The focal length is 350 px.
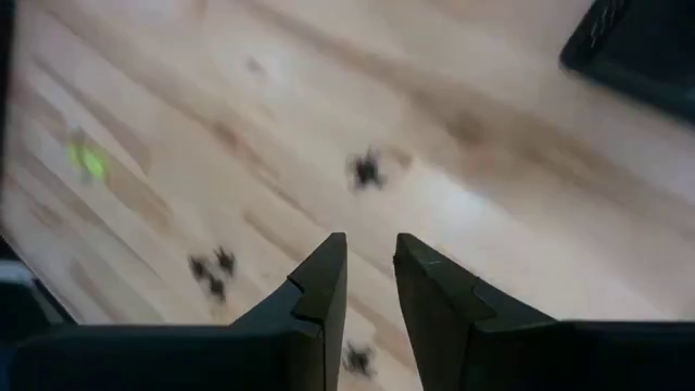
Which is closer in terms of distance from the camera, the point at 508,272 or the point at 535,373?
the point at 535,373

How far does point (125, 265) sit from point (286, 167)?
0.271 meters

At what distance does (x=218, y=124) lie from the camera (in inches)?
12.50

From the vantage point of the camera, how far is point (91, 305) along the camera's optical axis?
18.54 inches

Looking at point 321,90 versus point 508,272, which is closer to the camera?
point 508,272

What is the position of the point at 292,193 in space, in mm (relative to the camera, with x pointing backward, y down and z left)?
(-295, 0, 44)

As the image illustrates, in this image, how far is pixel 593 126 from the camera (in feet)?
0.644

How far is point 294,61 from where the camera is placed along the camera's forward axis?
0.896ft

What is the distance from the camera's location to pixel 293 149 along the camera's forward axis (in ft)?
0.940

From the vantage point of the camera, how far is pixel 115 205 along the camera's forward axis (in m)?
0.408

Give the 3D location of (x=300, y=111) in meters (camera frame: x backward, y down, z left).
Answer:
(-0.278, -0.065, 0.035)

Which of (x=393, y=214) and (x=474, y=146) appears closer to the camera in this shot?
(x=474, y=146)

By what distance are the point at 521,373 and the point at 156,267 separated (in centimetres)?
42.2

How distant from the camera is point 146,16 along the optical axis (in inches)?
13.20

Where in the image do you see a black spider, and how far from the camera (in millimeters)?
(367, 169), 261 millimeters

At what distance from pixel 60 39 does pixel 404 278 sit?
0.500 metres

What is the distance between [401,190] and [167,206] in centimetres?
25.3

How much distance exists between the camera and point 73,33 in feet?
1.277
